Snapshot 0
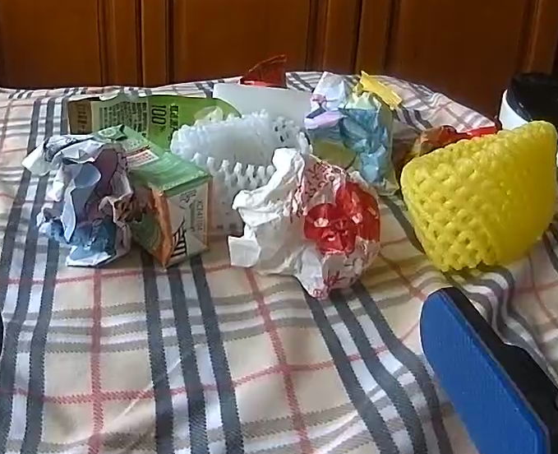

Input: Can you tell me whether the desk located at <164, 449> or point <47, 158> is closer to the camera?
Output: The desk located at <164, 449>.
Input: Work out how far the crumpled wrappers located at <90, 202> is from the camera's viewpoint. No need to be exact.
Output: 11 in.
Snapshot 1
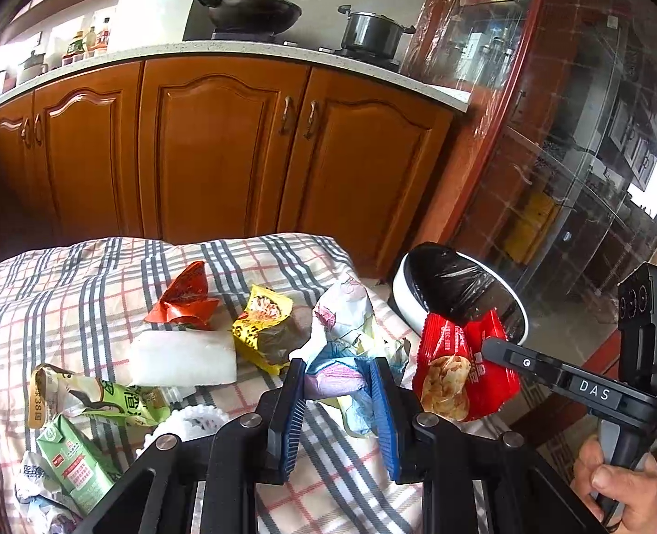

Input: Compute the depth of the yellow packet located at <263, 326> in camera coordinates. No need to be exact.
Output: 8 in.
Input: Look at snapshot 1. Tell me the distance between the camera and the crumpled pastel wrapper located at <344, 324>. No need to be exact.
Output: 6 in.
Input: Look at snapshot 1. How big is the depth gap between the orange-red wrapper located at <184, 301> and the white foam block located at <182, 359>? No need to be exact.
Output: 2 in.
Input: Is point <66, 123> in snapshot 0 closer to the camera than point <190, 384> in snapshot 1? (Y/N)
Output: N.
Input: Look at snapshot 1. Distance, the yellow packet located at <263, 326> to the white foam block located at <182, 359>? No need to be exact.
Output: 3 in.
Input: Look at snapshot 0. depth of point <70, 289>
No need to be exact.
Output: 10 in.
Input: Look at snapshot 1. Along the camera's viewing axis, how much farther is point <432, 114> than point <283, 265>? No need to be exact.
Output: 16 in.
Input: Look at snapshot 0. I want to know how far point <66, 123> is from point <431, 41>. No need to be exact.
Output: 32 in.
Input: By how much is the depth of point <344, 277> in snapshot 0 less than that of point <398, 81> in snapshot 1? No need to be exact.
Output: 15 in.
